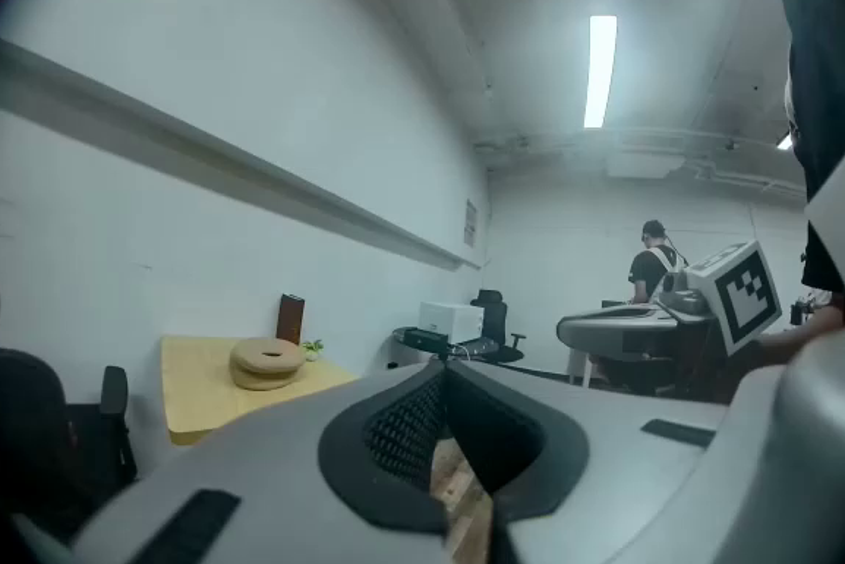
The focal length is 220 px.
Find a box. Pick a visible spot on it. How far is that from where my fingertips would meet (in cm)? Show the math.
Where the fingertips would meet: at (452, 359), depth ~ 11.0 cm
Box: at (456, 321), depth ~ 140.3 cm
Ahead = object depth - fingertip depth = 140.3 - 11.0 = 129.3 cm
Right of the fingertips ~ 11.5 cm
Down from the fingertips ~ 36.0 cm
Total distance = sqrt(ahead**2 + right**2 + down**2) = sqrt(129.3**2 + 11.5**2 + 36.0**2) = 134.7 cm
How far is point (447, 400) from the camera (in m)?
0.098
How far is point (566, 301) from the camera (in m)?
2.731
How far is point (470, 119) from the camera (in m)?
2.436
